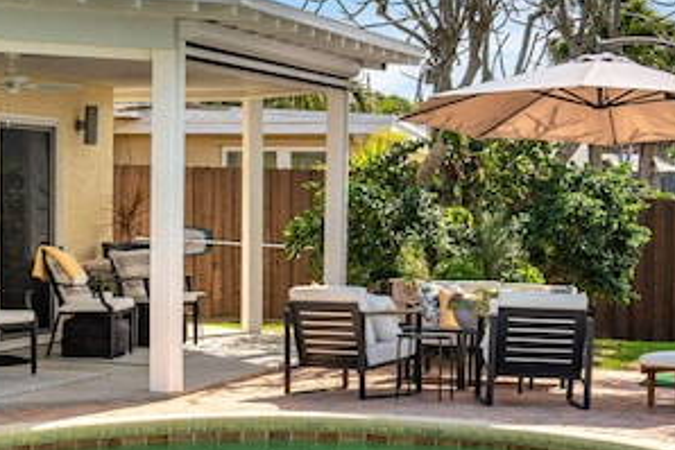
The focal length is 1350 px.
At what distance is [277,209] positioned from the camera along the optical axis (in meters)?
18.2

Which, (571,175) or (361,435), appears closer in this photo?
(361,435)

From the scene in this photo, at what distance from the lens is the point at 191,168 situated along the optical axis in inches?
731

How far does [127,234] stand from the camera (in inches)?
673

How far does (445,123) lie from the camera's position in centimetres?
1235

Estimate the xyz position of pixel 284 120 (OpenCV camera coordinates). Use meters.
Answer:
(-0.78, -1.53, 19.80)

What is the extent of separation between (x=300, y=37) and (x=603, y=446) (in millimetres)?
4708

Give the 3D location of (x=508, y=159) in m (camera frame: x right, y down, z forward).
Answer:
(1.95, -0.75, 15.36)

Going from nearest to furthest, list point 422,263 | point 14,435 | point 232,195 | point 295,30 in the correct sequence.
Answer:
point 14,435, point 295,30, point 422,263, point 232,195

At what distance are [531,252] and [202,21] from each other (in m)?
5.51

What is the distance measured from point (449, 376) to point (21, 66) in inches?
202

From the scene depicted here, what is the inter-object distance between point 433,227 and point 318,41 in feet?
9.48

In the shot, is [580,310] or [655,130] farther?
[655,130]

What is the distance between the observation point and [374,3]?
18053 millimetres

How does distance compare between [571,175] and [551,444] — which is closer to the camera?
[551,444]

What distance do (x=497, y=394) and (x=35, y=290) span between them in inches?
207

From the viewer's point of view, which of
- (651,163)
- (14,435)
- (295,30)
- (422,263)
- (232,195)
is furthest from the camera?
(651,163)

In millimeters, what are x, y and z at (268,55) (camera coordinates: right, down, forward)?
(-623, -1534, 12147)

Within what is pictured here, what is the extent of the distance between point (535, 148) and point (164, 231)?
19.7 feet

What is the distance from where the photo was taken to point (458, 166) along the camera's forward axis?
1555cm

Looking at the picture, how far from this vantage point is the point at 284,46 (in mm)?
12521

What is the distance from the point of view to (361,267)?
14.5 meters

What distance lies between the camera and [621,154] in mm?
36171
